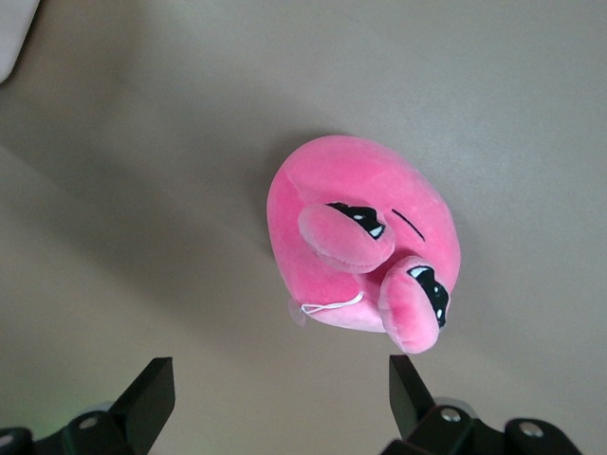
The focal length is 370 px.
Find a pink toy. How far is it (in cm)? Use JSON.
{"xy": [363, 236], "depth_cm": 20.5}
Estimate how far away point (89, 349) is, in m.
0.498
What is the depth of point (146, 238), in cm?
44.3
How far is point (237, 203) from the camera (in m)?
0.413
